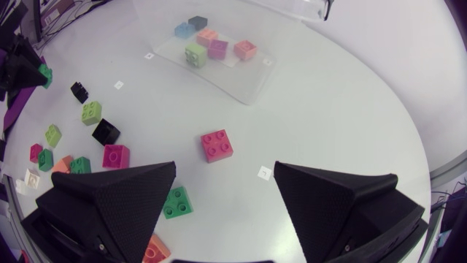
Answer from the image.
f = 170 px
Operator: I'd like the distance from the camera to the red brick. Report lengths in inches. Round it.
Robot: 8 inches
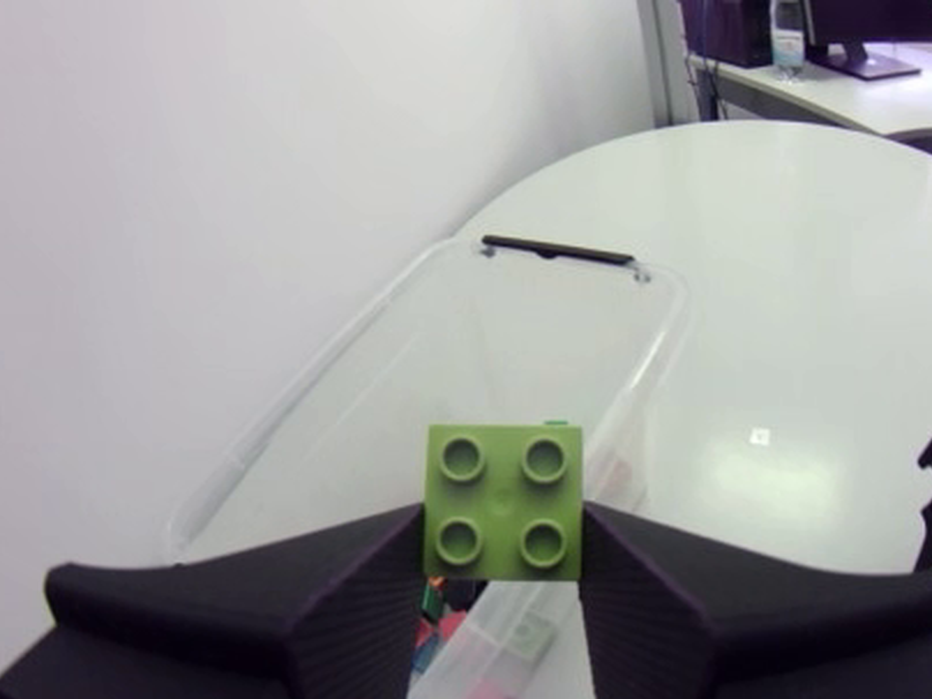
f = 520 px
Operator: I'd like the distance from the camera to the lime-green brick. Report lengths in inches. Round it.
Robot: 4 inches
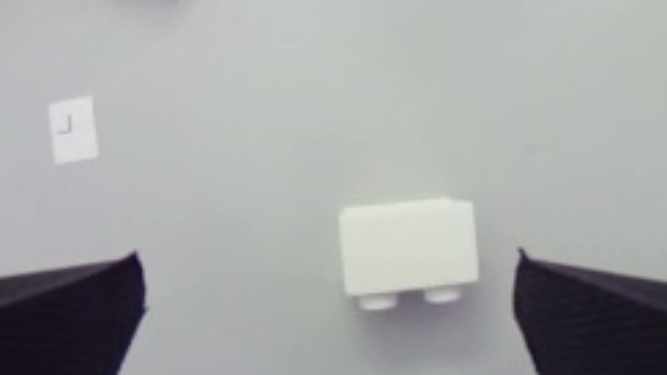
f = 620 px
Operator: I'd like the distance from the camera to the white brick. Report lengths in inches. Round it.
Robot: 6 inches
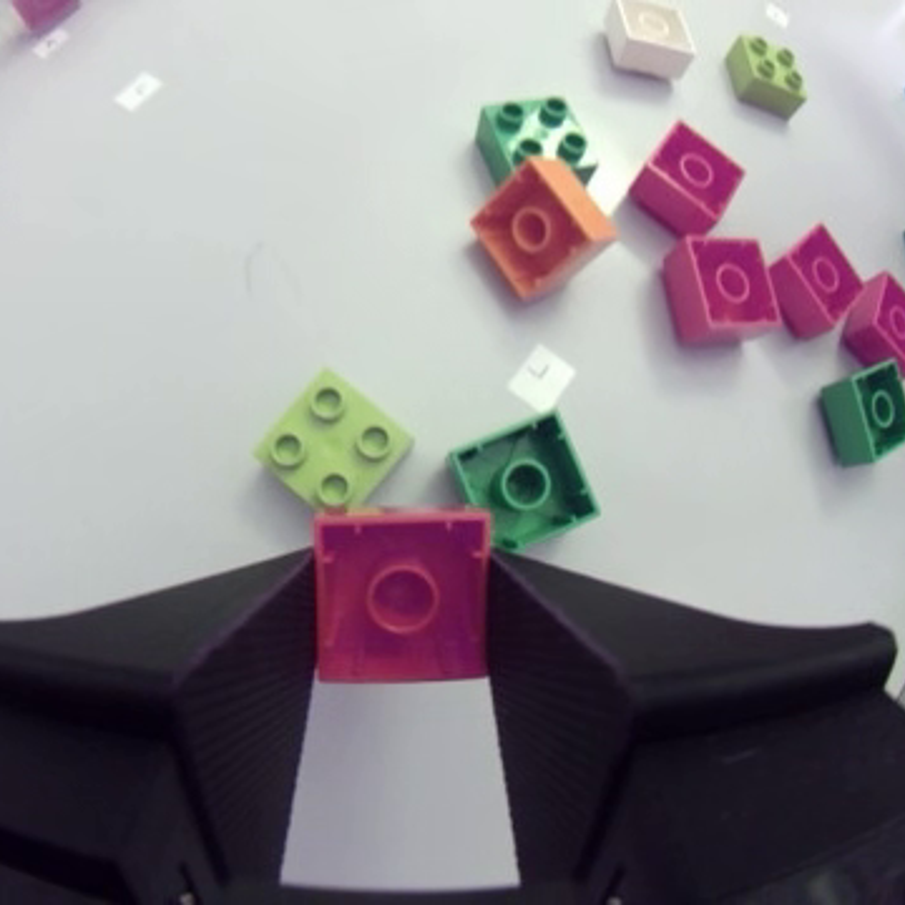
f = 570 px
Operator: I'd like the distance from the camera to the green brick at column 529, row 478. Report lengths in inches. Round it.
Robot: 6 inches
